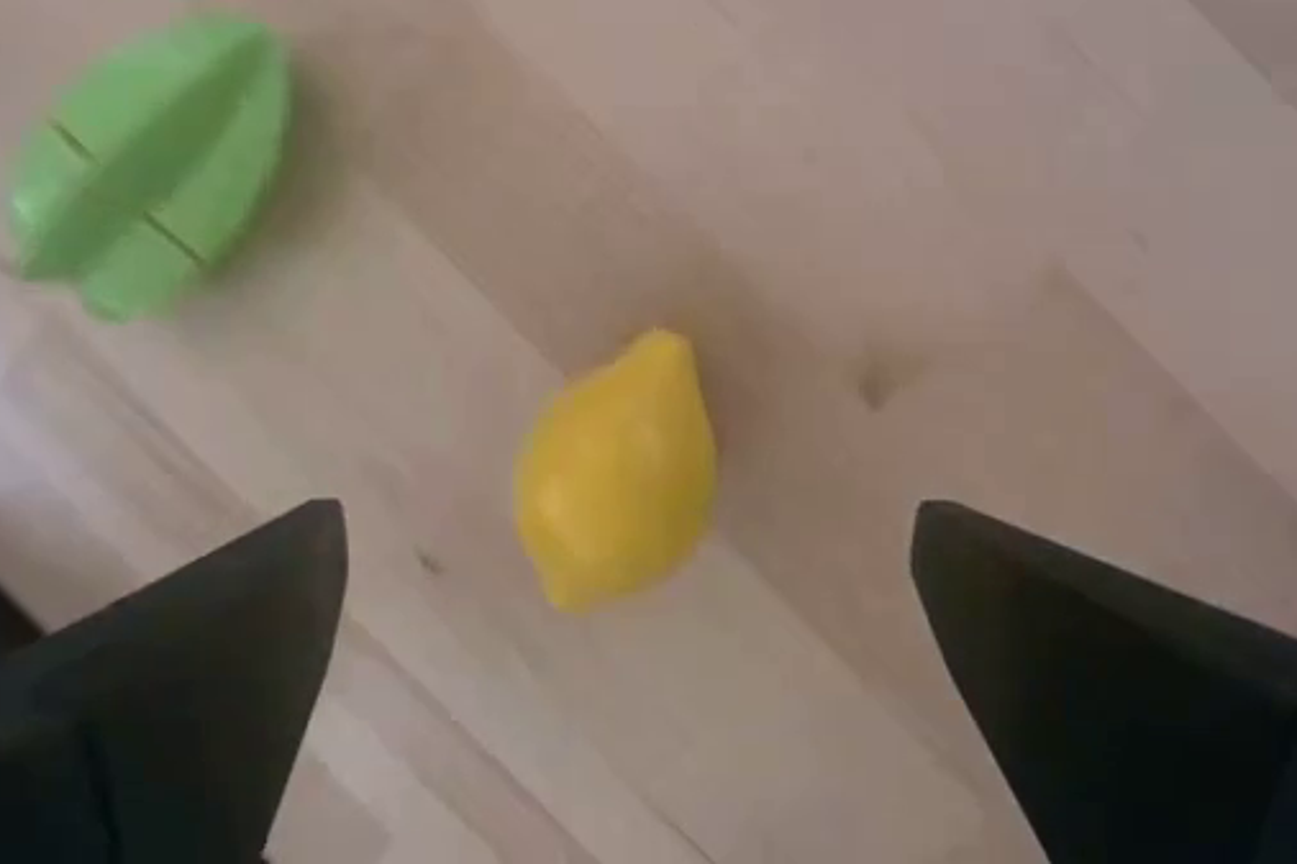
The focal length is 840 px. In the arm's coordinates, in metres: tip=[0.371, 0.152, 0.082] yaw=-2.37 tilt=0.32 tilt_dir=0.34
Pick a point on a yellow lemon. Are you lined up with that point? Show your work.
Yellow lemon: pixel (616, 462)
Where the gripper would land: (734, 397)
Error right in the image ≈ -0.018 m
Error up in the image ≈ -0.006 m
Image right, in the arm's axes = (cos(yaw), sin(yaw)) = (cos(-2.37), sin(-2.37)) = (-0.717, -0.697)
Image up, in the arm's axes = (-sin(yaw), cos(yaw)) = (0.697, -0.717)
Move = error right * image right + error up * image up = -0.018 * (-0.717, -0.697) + (-0.006) * (0.697, -0.717) = (0.009, 0.017) m
Target = tip + move = (0.371, 0.152) + (0.009, 0.017) = (0.380, 0.169) m
Distance to move = sqrt(0.009^2 + 0.017^2) = 0.019 m
Lined up (within 0.02 m)? 0.019 < 0.02, so yes
